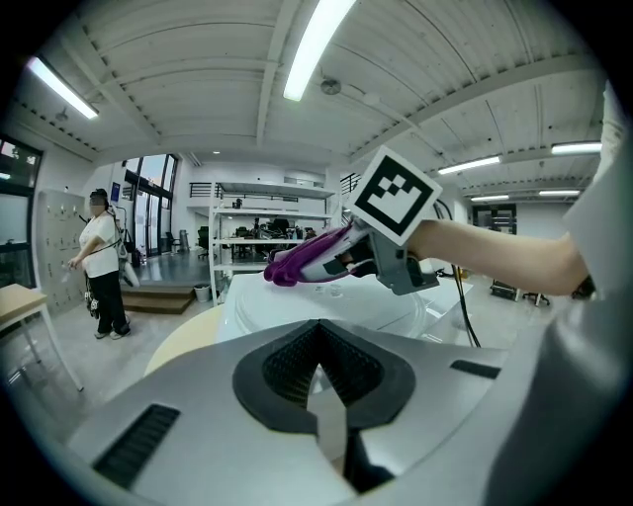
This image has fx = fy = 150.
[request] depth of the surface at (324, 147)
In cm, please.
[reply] Approximately 266.3 cm.
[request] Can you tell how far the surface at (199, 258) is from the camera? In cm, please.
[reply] Somewhere near 456.6 cm.
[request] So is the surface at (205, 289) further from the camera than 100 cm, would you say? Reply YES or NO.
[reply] YES
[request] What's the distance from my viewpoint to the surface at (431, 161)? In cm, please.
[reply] Estimated at 254.3 cm.
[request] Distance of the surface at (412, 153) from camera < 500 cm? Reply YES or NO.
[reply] YES
